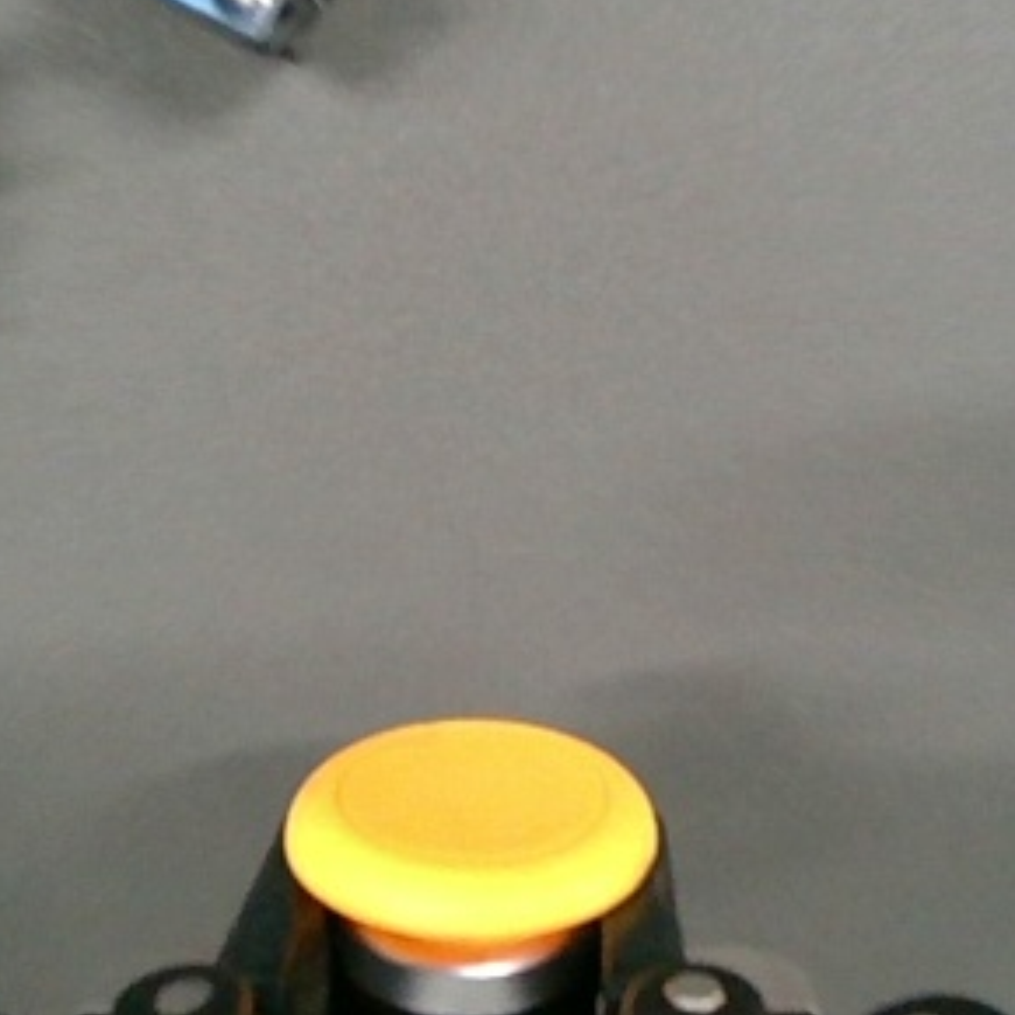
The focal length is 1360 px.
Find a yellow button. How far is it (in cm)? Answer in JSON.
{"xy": [463, 834], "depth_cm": 13.6}
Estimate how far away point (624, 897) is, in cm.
13.8
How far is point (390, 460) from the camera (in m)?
0.205
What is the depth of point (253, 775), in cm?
21.2
